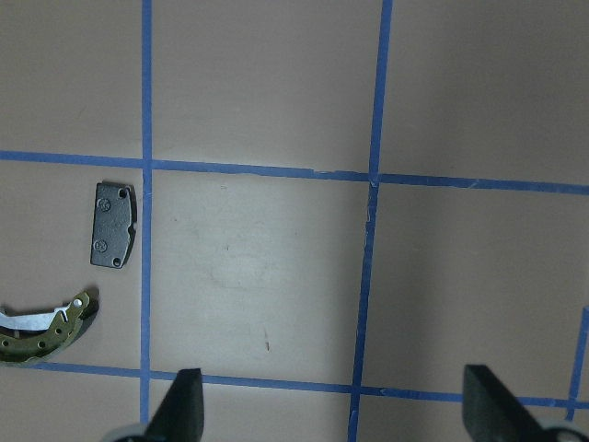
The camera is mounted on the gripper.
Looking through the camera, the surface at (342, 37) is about 426 mm away.
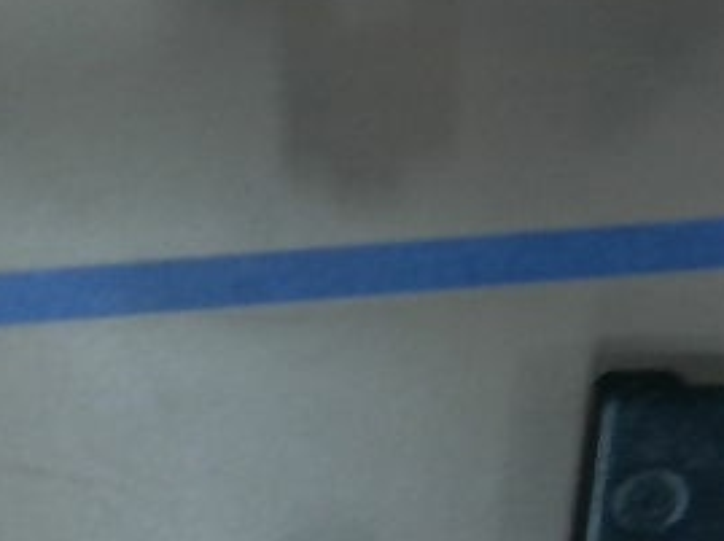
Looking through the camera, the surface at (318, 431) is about 225 mm away.
